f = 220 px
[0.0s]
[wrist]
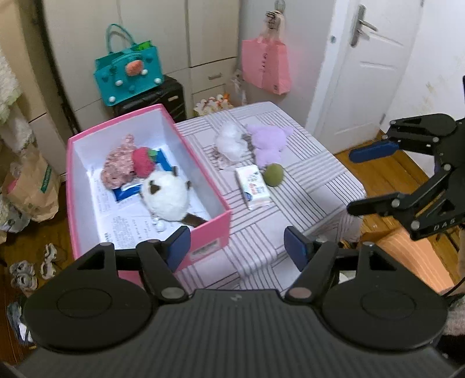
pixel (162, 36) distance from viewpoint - 91 cm
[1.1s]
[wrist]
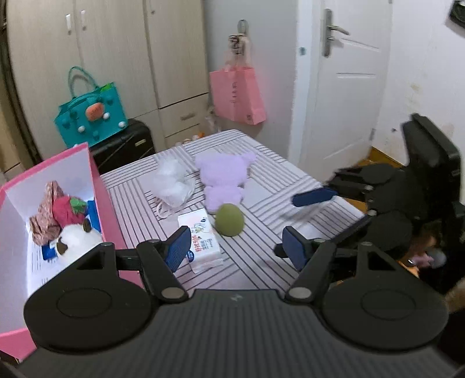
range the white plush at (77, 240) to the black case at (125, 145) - 76 cm
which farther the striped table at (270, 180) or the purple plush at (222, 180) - The striped table
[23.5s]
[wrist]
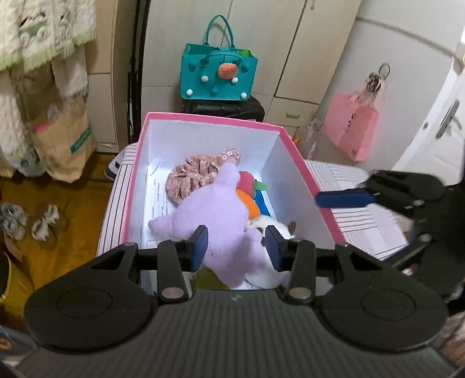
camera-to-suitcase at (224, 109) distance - 87 cm
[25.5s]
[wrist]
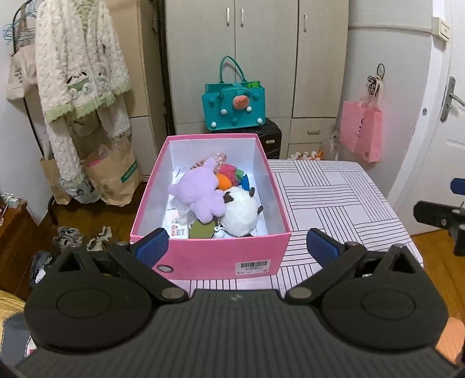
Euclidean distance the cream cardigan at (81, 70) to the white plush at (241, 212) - 91 cm
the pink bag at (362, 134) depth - 99 cm
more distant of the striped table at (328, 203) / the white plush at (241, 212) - The striped table
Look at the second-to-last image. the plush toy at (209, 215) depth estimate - 19 cm
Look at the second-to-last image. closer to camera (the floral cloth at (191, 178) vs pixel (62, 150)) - The floral cloth at (191, 178)
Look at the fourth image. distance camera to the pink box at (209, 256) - 27 cm
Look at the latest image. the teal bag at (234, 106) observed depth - 97 cm
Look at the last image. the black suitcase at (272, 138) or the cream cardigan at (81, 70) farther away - The black suitcase
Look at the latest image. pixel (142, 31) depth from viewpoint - 95 cm
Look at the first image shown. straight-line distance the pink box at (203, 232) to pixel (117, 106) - 87 cm
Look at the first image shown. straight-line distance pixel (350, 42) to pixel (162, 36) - 93 cm
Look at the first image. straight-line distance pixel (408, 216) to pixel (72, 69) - 121 cm
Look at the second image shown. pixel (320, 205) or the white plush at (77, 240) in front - The white plush at (77, 240)
